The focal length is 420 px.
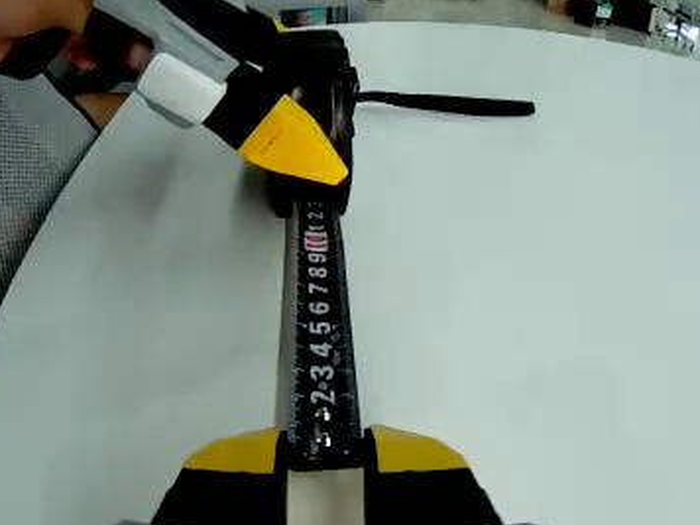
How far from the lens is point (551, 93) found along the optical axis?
333mm

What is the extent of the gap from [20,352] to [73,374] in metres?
0.040

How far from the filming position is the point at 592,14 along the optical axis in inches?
126.68

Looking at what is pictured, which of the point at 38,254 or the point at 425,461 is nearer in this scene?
the point at 425,461

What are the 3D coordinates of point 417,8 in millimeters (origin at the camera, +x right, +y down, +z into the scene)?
(626, -2215, 3153)

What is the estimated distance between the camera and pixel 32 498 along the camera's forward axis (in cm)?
10.9

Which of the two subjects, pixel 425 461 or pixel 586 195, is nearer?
pixel 425 461

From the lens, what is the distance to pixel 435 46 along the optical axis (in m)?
0.410

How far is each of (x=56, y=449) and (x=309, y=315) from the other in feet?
0.400

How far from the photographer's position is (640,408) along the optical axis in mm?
137

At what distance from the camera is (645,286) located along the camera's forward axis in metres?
0.181

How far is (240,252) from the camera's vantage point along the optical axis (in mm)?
201

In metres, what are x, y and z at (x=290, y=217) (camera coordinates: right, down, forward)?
(-0.030, -0.023, 0.210)

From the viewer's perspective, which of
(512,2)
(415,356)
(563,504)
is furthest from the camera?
(512,2)

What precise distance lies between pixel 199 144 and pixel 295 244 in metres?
0.140

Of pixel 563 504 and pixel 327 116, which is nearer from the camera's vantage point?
pixel 563 504

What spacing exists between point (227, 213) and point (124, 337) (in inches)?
3.51

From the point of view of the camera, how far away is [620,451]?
127 mm

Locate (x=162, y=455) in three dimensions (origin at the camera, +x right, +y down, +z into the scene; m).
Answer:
(-0.068, 0.073, 0.131)

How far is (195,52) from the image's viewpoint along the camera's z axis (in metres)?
0.131

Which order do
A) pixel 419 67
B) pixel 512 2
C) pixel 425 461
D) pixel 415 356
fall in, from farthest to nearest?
1. pixel 512 2
2. pixel 419 67
3. pixel 415 356
4. pixel 425 461

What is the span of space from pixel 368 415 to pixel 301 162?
107 mm

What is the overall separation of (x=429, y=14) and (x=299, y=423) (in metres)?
3.642
